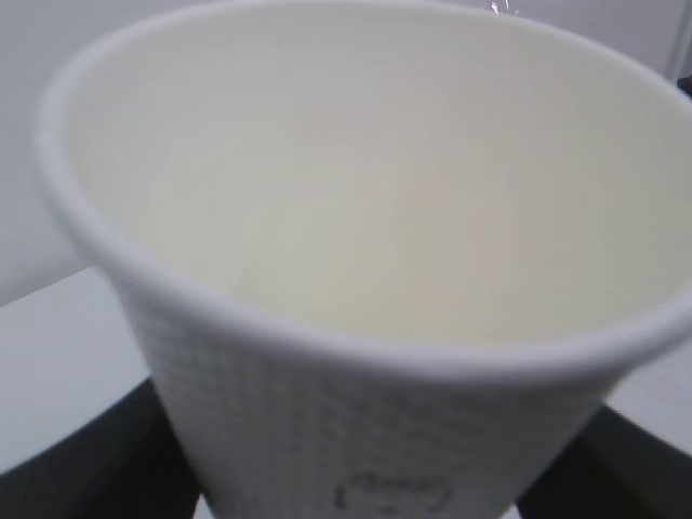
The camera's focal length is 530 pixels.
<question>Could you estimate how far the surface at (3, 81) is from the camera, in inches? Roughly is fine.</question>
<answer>Approximately 14 in.</answer>
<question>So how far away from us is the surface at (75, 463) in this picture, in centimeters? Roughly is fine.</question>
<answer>7 cm from the camera.</answer>
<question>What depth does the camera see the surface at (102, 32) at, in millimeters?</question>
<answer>Looks like 391 mm.</answer>
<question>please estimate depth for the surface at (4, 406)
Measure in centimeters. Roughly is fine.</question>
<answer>Somewhere near 32 cm.</answer>
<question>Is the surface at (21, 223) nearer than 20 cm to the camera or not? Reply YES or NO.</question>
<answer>NO</answer>
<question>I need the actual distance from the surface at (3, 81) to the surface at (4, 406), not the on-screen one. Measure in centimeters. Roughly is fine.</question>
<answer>Roughly 21 cm.</answer>
